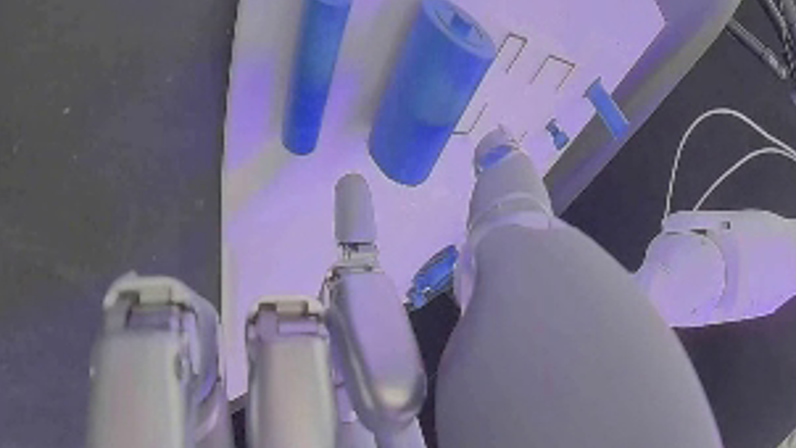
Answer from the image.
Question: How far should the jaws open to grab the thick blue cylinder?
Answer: 0.033 m

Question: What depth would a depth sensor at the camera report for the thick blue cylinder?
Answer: 0.127 m

